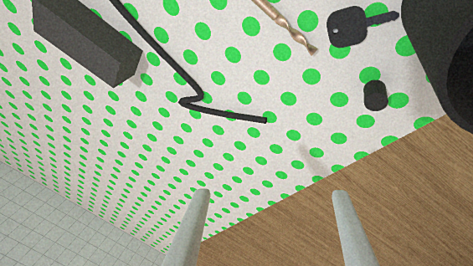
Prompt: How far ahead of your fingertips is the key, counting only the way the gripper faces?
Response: 0.101 meters

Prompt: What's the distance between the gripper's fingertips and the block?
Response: 0.218 meters

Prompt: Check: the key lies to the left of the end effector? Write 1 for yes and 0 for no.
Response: 0

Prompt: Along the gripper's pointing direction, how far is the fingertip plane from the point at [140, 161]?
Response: 0.182 meters

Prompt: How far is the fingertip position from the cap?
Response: 0.110 meters

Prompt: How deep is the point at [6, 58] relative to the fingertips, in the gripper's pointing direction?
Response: 0.224 meters

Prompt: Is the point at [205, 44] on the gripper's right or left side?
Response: left

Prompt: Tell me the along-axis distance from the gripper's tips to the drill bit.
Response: 0.113 meters

